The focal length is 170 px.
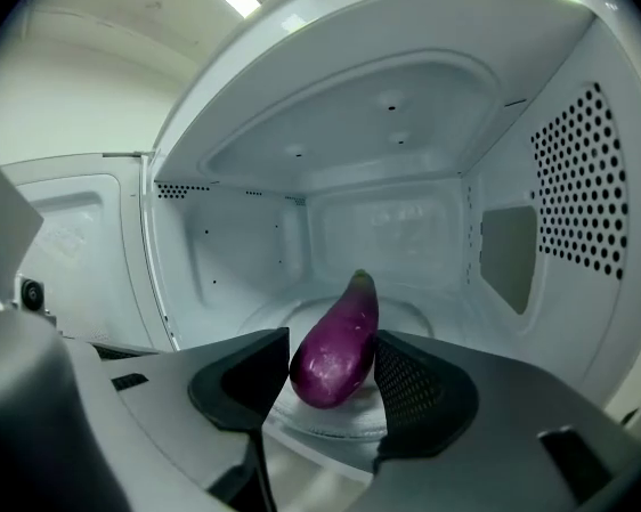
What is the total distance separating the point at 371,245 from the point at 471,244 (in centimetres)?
15.9

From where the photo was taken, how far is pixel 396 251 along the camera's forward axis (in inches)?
10.83

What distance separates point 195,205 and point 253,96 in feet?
0.501

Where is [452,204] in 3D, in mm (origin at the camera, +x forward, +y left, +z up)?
(209, -195, 74)

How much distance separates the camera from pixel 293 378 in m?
0.084

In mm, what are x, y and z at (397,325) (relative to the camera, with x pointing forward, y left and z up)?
(172, -83, -77)

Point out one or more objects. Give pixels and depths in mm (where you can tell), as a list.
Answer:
- glass turntable (325,419)
- eggplant (345,323): 101 mm

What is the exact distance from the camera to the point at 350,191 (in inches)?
11.32

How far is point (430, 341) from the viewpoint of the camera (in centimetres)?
7.0

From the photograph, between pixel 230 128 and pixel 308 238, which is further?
pixel 308 238

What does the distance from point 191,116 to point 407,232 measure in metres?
0.289

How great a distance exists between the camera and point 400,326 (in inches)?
6.66

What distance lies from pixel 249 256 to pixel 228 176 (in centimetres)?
12.1

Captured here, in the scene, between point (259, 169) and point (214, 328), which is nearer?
point (259, 169)

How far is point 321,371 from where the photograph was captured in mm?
78

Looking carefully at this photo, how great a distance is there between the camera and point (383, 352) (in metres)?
0.081

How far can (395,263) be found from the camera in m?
0.280

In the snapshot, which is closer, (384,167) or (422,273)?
(384,167)
